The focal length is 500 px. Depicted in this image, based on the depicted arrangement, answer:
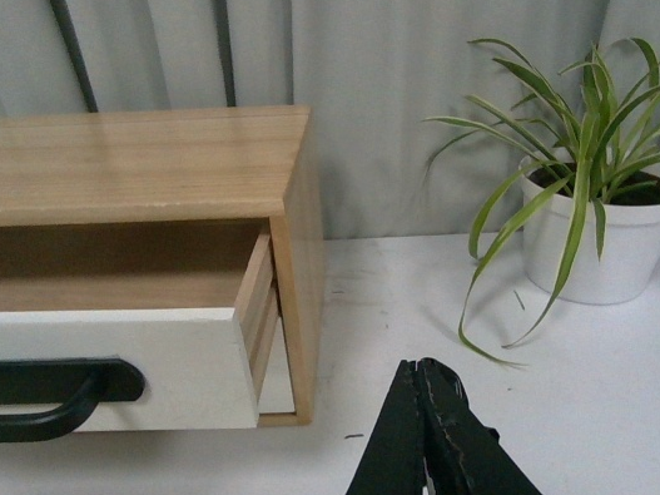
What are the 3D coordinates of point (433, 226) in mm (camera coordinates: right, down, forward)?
(148, -30, 705)

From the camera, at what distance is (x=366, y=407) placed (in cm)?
44.3

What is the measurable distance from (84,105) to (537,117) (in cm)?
55.0

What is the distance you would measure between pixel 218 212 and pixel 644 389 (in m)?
0.41

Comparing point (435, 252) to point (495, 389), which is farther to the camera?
point (435, 252)

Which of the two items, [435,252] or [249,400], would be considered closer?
[249,400]

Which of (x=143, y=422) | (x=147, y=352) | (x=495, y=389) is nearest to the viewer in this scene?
(x=147, y=352)

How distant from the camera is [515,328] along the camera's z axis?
525mm

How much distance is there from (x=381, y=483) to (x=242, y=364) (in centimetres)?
19.5

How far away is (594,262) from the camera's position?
51.4 cm

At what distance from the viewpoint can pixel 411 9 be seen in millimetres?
548

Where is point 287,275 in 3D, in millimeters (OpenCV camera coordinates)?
(-29, 19, 347)

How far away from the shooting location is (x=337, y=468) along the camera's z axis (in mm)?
390

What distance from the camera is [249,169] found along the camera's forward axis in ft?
1.23

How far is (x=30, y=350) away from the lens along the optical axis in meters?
0.25

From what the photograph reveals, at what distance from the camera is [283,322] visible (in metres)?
0.37

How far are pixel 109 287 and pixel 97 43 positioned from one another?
1.014ft

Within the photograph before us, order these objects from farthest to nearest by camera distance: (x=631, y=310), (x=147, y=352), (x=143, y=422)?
(x=631, y=310) > (x=143, y=422) > (x=147, y=352)

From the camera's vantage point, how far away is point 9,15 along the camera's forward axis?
0.54m

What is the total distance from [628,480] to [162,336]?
359 mm

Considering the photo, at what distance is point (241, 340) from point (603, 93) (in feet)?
1.44

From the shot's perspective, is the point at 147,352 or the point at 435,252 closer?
the point at 147,352

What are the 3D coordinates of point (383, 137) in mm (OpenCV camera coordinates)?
(68, -139, 629)
